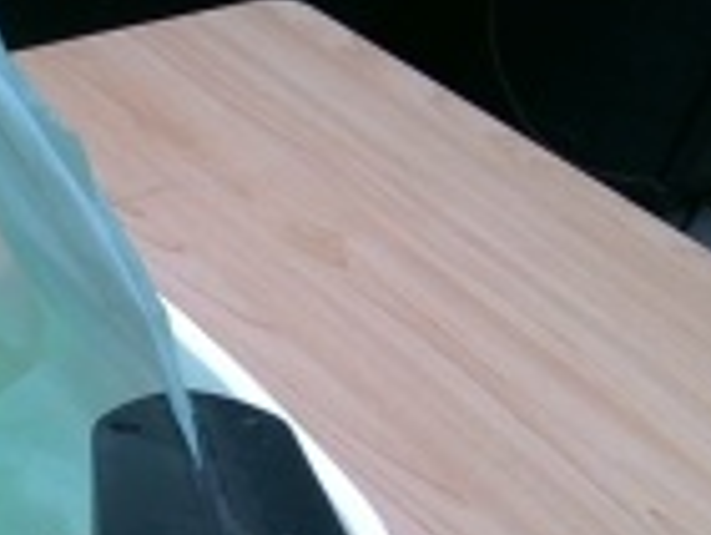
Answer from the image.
Which of the spot at pixel [562, 466] and the spot at pixel [456, 68] is at the greater distance from the camera?
A) the spot at pixel [562, 466]
B) the spot at pixel [456, 68]
B) the spot at pixel [456, 68]

Which of the spot at pixel [537, 68] and the spot at pixel [567, 254] is at the greater distance from the camera?
A) the spot at pixel [567, 254]
B) the spot at pixel [537, 68]
B) the spot at pixel [537, 68]

Which of the spot at pixel [531, 47] and the spot at pixel [163, 153] is at the greater distance from the camera?
A) the spot at pixel [163, 153]
B) the spot at pixel [531, 47]
B) the spot at pixel [531, 47]

Checking: how far is the spot at pixel [264, 113] from the spot at pixel [562, 466]?
A) 42.8 centimetres
B) 27.7 centimetres
C) 11.6 centimetres
D) 18.0 centimetres
B) 27.7 centimetres

Now find how far the spot at pixel [163, 153] is from the spot at pixel [531, 47].
A) 25.5 centimetres
B) 56.0 centimetres
C) 123.3 centimetres
C) 123.3 centimetres

Find the real distance, not the image one, between the spot at pixel [537, 68] and the spot at pixel [456, 68].
A) 5.7 centimetres
B) 11.2 centimetres
B) 11.2 centimetres

